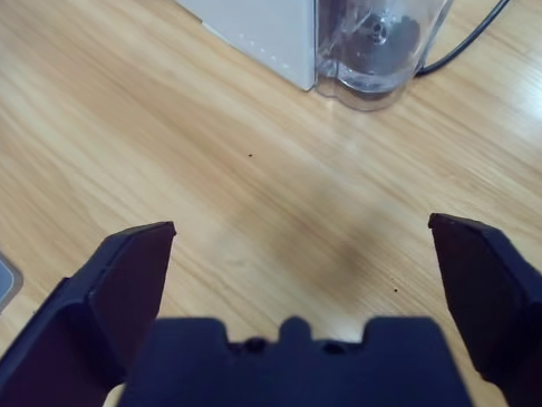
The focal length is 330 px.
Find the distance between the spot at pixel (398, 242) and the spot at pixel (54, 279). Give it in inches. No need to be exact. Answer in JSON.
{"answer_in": 11}
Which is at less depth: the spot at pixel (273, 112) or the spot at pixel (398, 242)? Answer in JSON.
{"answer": "spot at pixel (398, 242)"}
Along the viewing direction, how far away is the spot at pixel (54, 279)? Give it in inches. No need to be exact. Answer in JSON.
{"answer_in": 11}
